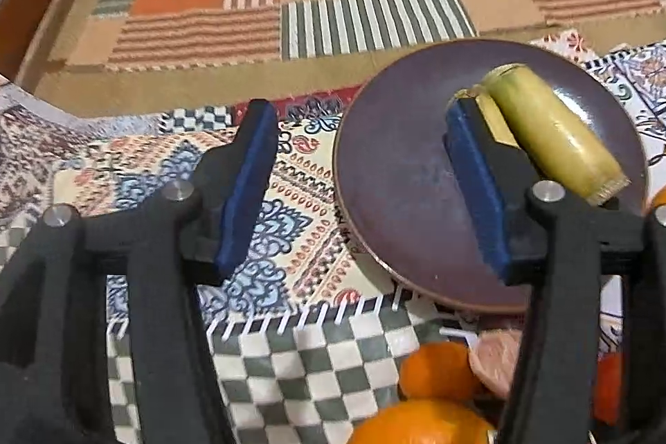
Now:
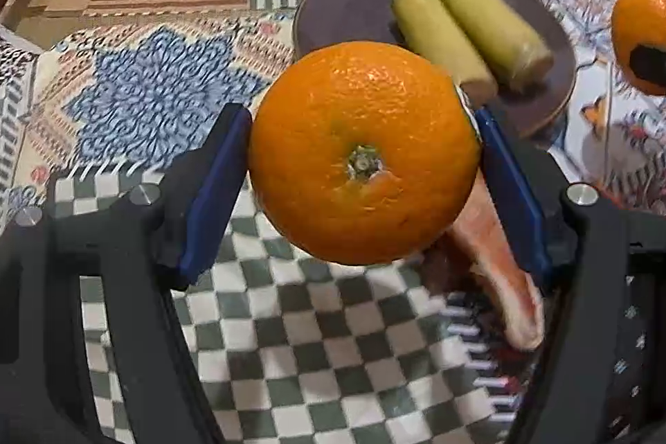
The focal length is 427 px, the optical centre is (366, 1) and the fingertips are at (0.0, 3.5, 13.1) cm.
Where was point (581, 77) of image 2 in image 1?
[652, 176]
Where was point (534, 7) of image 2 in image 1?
[603, 100]
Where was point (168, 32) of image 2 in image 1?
[192, 150]
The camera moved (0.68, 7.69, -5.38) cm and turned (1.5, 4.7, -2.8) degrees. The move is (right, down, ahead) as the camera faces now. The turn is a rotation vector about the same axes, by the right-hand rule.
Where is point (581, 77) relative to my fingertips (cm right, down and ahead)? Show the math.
Match in image 1: (652, 176)
Lens distortion: too large to triangulate
Depth by eye ~ 29.0 cm
Right of the camera ~ 16.3 cm
Down from the camera ~ 5.7 cm
From the fingertips = (right, down, depth) - fingertips = (16.3, 5.7, 29.0) - (0.0, 3.5, 13.1) = (16.3, 2.2, 15.9) cm
Would closing now pinch that exact spot? no
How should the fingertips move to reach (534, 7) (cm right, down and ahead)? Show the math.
Match in image 1: (603, 100)
Lens distortion: too large to triangulate
Depth by eye ~ 31.8 cm
Right of the camera ~ 13.2 cm
Down from the camera ~ 0.5 cm
From the fingertips = (right, down, depth) - fingertips = (13.2, 0.5, 31.8) - (0.0, 3.5, 13.1) = (13.2, -3.0, 18.7) cm
Would closing now pinch that exact spot? no
